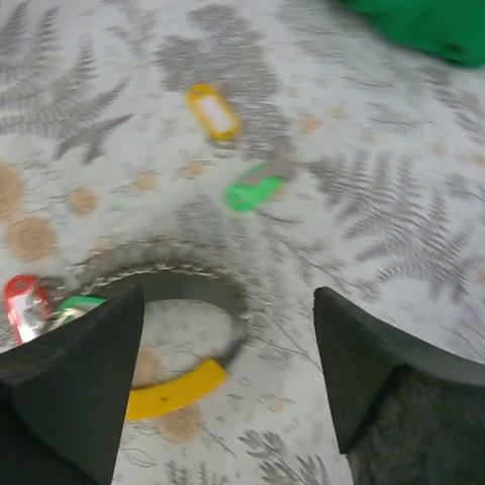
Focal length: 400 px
Q: What is the real-world size of the yellow tag at pixel 207,103 at its longest? Roughly is fine. Don't use digits.
A: Five centimetres
Q: What's the yellow tag at pixel 207,103's width? Roughly is fine. Don't use digits.
A: Two centimetres
Q: Camera-to-yellow tag at pixel 207,103 range? Roughly is fine. Don't use digits.
A: Twenty-eight centimetres
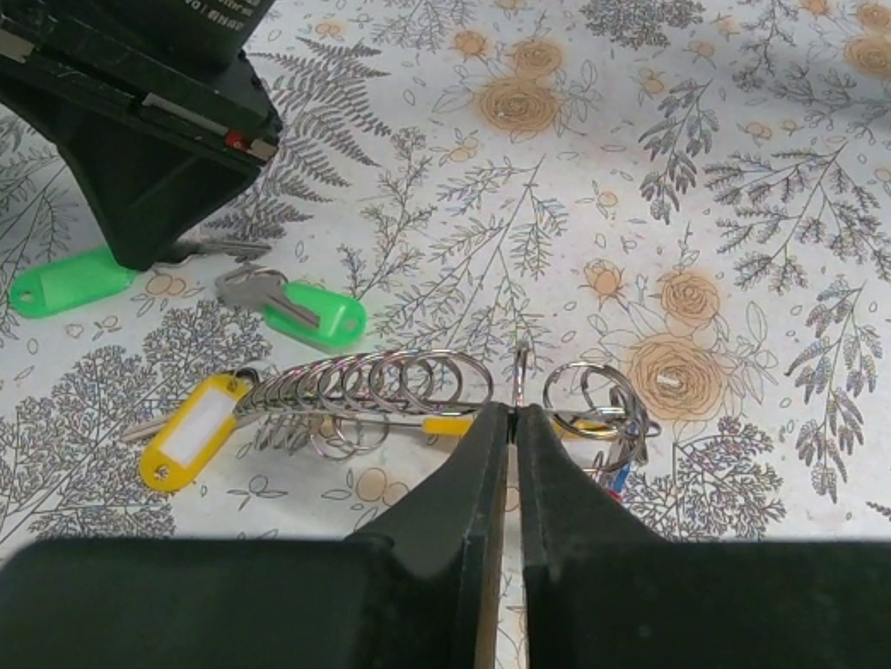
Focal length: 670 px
Q: What is the real-world size of the yellow-tagged key at pixel 198,430 at its longest? Roughly is fine. Don't use digits.
A: Five centimetres
Q: Camera-to-yellow-tagged key at pixel 198,430 range? Roughly is fine. Don't use digits.
A: Twenty-five centimetres
